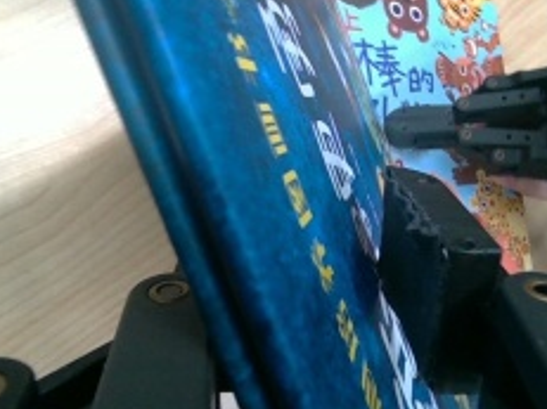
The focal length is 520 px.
How much distance separates the camera from the blue picture book near (271,98) (cm)? Use a full sentence.
The blue picture book near (271,98) sits 8.9 cm from the camera.
Quick one: depth of point (181,27) (cm)? Use a full sentence.
Point (181,27) is at a depth of 6.5 cm.
Which one's further back, point (164,145) or point (380,336)? Use a full sentence.
As for point (164,145) and point (380,336), the farther away is point (380,336).
Estimate the distance from the camera to point (29,69). [cm] Use a full sentence.
Point (29,69) is at a depth of 25.0 cm.
Please determine how far apart point (164,145) and the blue picture book near (271,98) are. [cm] Use a full sentence.
As the crow flies, point (164,145) to the blue picture book near (271,98) is 3.3 cm.
How far away from the viewer does point (192,124) sit (cm)? Use a full sentence.
The image puts point (192,124) at a depth of 6.1 cm.
From where this photo was taken, how far away is point (493,209) (cm)? Use a full sentence.
Point (493,209) is at a depth of 37.5 cm.
distance point (181,27) and point (29,69)
[cm] Use a full sentence.
A straight line from point (181,27) to point (29,69) would be 21.9 cm long.
